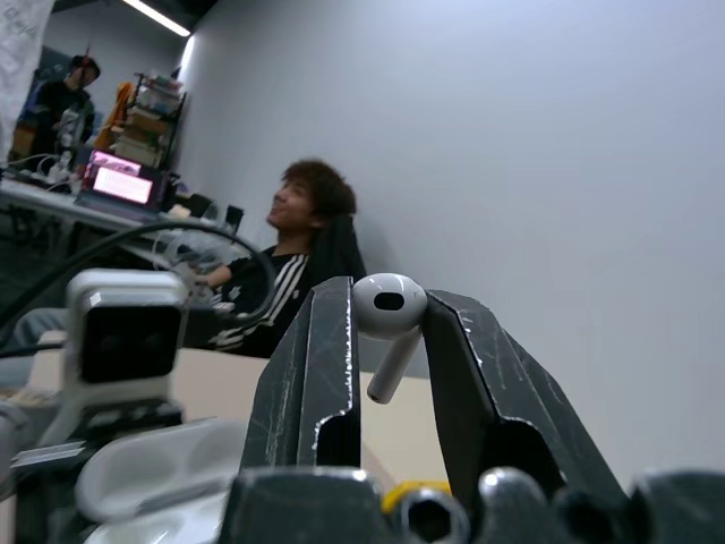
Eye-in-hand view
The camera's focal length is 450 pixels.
Operator: Depth-wise, the spot at pixel [303, 193] or the spot at pixel [338, 321]: which comes first? Format: JSON
Robot: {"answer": "spot at pixel [338, 321]"}
Operator: I want to know how far the spot at pixel [499, 413] is from the camera. (in metres) No need to be exact. Format: JSON
Robot: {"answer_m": 0.06}
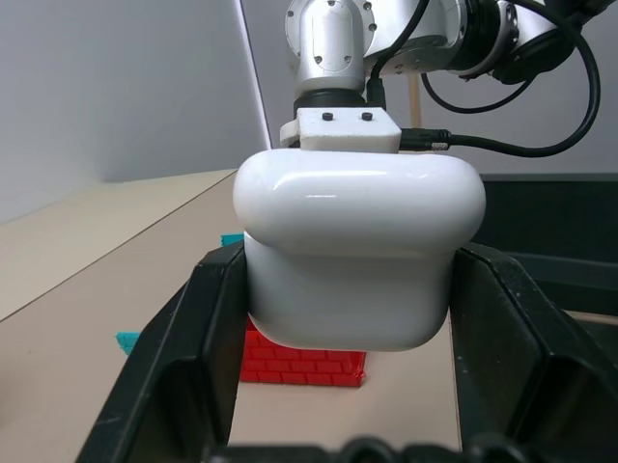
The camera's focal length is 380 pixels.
Operator: Depth-wise, the spot at pixel [194, 309] or the spot at pixel [273, 328]: which comes first? Format: JSON
Robot: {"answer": "spot at pixel [194, 309]"}
Operator: I want to know how far the spot at pixel [359, 18] is from the camera. (in metres) No need to be exact. Format: JSON
Robot: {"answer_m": 0.23}
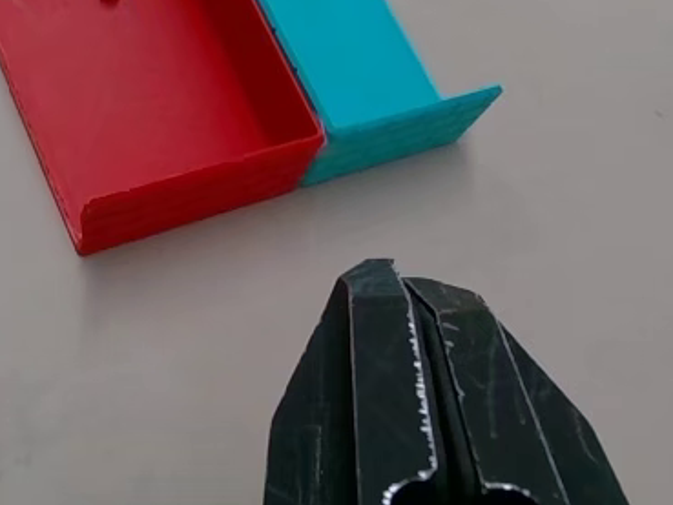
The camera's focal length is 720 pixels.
Operator: Depth-wise, the spot at pixel [97, 405] or the spot at pixel [553, 471]: which comes first? Format: JSON
Robot: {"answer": "spot at pixel [553, 471]"}
Operator: I want to know how far the spot at pixel [571, 0] is from the camera. (in metres) No need to be exact. Format: JSON
Robot: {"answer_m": 0.34}
